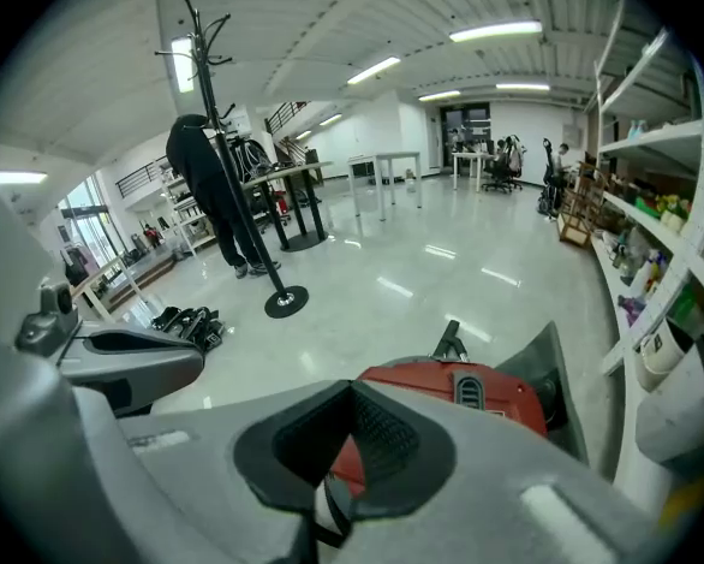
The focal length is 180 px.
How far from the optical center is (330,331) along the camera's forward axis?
85.1 centimetres

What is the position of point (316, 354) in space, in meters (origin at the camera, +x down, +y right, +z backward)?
(0.318, -0.157, -0.755)

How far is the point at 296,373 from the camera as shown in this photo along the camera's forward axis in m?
0.688

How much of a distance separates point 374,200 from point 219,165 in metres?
2.685

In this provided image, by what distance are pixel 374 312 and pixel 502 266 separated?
95.8cm

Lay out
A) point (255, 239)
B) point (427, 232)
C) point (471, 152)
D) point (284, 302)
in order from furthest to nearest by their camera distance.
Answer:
point (471, 152) > point (427, 232) > point (284, 302) > point (255, 239)

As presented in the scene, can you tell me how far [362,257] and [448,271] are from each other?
644mm

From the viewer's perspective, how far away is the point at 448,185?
375.2cm

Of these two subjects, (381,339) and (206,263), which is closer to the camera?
(381,339)

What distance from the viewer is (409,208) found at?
2420mm

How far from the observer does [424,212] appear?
2.188 metres

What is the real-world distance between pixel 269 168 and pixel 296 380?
149.3 centimetres

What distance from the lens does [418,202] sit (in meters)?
2.389

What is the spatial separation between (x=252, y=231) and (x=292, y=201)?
127.0cm

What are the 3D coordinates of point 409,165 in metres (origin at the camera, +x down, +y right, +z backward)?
(-3.557, 1.724, -4.877)

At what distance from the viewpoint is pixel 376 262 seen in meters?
1.317

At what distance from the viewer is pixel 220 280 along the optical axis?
5.234 ft

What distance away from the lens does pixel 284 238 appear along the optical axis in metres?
1.806

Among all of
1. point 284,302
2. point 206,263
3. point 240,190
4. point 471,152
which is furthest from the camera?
point 471,152

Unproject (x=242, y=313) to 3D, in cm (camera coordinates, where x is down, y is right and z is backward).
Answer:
(20.5, -73.8, -109.5)

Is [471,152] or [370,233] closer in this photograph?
[370,233]

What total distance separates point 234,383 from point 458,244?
1744 mm

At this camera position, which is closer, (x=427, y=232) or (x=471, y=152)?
(x=427, y=232)
